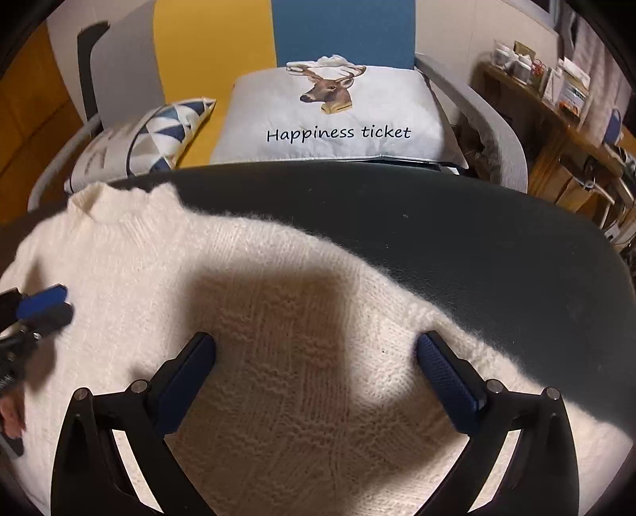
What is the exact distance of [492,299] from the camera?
11.9 centimetres

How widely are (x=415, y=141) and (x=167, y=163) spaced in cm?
51.4

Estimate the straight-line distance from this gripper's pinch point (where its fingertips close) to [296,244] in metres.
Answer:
0.051

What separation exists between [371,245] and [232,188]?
0.110 metres

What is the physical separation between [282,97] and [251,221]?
15.82 inches

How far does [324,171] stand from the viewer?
0.583ft

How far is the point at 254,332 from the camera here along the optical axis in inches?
4.70

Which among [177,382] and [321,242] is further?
[321,242]

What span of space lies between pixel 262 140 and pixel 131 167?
32.8 centimetres

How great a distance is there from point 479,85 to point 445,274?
1051 mm

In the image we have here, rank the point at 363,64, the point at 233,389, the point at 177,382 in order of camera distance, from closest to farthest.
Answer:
the point at 177,382 < the point at 233,389 < the point at 363,64

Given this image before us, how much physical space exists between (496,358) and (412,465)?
7.3 cm

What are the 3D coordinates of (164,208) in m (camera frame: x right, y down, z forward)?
(-0.107, -0.041, 0.149)

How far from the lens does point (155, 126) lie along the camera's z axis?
43.8 cm

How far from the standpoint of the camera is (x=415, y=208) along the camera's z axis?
15.6 centimetres

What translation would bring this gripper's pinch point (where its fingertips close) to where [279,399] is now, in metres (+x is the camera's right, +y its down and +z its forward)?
(-0.018, 0.030, -0.022)

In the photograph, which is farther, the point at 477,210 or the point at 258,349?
the point at 477,210

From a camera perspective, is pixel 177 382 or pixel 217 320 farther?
pixel 217 320

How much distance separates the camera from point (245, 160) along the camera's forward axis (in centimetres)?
44.4

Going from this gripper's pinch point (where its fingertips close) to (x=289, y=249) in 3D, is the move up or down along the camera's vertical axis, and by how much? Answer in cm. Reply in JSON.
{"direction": "up", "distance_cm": 4.5}

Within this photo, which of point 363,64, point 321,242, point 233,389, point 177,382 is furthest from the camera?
point 363,64

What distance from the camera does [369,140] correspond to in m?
0.408

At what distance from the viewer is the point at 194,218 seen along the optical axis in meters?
0.149

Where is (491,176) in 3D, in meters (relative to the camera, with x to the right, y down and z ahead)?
(0.254, -0.127, 0.266)

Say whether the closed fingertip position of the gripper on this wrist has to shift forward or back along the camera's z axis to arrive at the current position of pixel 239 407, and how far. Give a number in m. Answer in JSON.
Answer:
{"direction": "back", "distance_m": 0.023}

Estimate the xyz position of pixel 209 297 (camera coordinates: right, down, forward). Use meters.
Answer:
(-0.058, 0.018, 0.128)

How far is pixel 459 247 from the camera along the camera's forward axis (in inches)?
5.47
